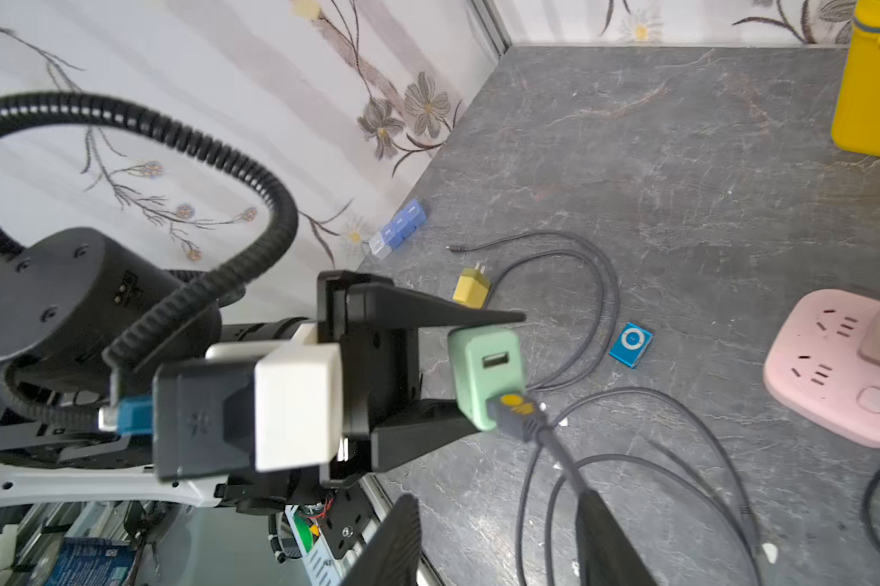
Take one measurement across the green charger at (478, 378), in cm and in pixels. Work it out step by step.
Physical size ≈ 3.3 cm
Edges: (453, 383), (523, 370)
Apparent size = √((523 − 453)² + (383 − 370)²) = 71 px
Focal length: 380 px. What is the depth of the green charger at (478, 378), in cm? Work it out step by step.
Distance from the camera = focal length × physical size / apparent size = 380 × 3.3 / 71 = 17.7 cm
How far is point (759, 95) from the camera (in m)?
0.44
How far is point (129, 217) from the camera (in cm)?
53.0
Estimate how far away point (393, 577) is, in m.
0.08
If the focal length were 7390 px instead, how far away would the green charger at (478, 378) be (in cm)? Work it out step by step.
Distance from the camera = focal length × physical size / apparent size = 7390 × 3.3 / 71 = 343.5 cm
